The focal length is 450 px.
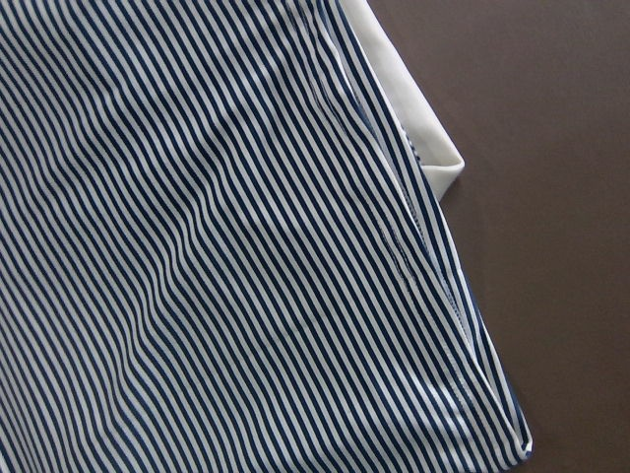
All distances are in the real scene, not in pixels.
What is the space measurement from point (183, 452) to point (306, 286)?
0.421ft

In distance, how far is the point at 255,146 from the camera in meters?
0.262

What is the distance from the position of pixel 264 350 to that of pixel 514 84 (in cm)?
21.4

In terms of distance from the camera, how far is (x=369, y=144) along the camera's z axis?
0.847 ft

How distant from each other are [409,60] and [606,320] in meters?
0.193

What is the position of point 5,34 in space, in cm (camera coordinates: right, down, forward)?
(-18.2, -11.7, 26.4)

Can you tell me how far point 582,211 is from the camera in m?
0.265

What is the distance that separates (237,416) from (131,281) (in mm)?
104

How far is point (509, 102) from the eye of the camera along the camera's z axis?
26.4 centimetres

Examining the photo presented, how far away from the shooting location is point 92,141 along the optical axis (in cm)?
26.5

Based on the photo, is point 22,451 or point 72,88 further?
point 22,451

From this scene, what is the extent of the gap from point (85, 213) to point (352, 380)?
0.188 m

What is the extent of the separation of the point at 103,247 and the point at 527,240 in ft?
0.826

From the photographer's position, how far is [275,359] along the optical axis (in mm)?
273

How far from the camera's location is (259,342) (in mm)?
272

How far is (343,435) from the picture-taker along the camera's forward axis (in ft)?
0.887

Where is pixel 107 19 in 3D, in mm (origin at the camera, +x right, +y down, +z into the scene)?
(-119, -124, 260)

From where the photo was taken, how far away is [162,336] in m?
0.273

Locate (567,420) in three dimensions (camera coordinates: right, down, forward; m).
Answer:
(0.152, 0.112, 0.274)

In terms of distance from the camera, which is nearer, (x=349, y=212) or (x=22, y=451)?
(x=349, y=212)
